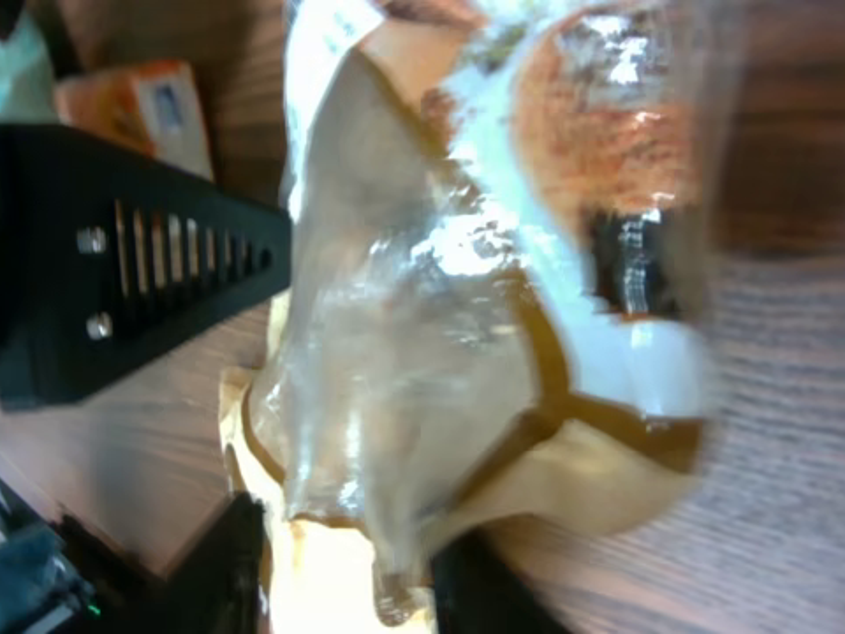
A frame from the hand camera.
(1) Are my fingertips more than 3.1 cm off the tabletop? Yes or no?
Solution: Yes
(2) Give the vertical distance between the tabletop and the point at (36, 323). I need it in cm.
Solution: 8.0 cm
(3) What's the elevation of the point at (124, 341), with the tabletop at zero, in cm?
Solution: 6.3 cm
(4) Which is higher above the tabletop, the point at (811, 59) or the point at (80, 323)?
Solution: The point at (80, 323)
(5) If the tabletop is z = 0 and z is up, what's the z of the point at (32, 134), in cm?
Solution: 7.0 cm
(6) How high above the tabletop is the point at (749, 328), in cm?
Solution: 0.0 cm
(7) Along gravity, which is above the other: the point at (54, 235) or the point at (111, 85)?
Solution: The point at (54, 235)
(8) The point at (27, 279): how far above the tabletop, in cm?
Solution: 7.9 cm
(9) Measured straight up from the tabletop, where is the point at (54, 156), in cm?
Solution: 6.7 cm
